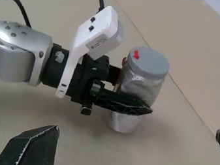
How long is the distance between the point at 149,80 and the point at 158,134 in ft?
0.356

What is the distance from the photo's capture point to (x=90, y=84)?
0.296 metres

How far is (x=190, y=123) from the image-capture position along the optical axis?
41.1 centimetres

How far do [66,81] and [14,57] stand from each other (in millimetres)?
60

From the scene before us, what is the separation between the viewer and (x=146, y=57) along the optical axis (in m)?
0.305

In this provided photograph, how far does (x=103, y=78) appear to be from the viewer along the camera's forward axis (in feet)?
0.989

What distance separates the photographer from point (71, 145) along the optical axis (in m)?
0.308

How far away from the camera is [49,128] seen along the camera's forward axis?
0.306 feet

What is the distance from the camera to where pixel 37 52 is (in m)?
0.281

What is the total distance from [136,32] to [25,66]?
1.196 ft

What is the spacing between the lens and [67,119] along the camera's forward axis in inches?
13.31

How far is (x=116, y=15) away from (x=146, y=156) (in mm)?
180

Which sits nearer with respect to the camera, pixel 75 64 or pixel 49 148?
pixel 49 148

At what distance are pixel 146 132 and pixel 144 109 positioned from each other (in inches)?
2.40

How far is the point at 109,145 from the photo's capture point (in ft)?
1.067

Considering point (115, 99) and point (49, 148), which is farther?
point (115, 99)

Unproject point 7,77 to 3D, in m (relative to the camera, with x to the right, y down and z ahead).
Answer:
(-0.112, -0.005, 0.285)

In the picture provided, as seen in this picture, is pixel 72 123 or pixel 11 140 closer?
pixel 11 140

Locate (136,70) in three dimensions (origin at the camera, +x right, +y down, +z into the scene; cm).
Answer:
(2.9, -1.3, 29.3)

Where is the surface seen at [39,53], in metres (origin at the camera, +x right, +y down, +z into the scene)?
(-0.076, -0.031, 0.281)

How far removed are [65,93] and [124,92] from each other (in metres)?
0.071
